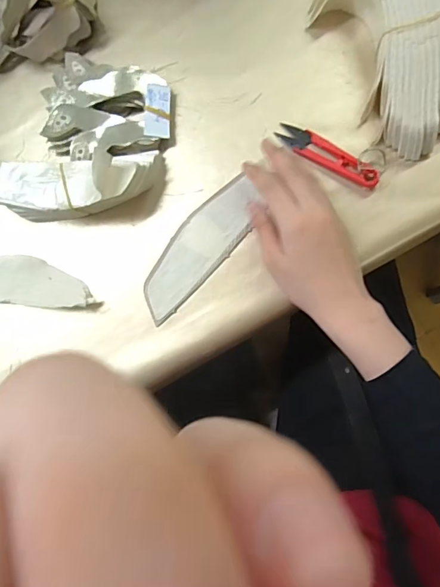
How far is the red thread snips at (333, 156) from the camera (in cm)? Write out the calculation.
Edge pixels: (280, 126), (378, 181)
Actual size ≈ 10.3 cm
Size in pixels = sqrt((378 - 280)^2 + (181 - 126)^2) = 112 px
Focal length ≈ 450 px
Distance from the camera = focal length * actual size / size in pixels = 450 * 10.3 / 112 = 41.4 cm
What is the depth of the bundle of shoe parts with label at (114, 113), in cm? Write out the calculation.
Edge pixels: (42, 97), (171, 97)
Actual size ≈ 12.5 cm
Size in pixels = 171 - 42 = 129 px
Distance from the camera = focal length * actual size / size in pixels = 450 * 12.5 / 129 = 43.6 cm
